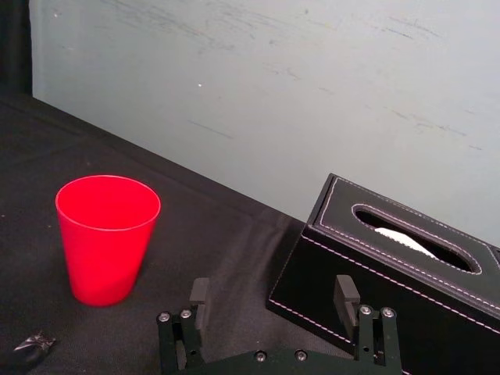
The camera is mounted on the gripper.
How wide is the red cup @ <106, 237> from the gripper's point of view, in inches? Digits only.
2.2
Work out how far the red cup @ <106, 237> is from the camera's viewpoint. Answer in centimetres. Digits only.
18.1
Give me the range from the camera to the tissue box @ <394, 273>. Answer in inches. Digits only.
8.6
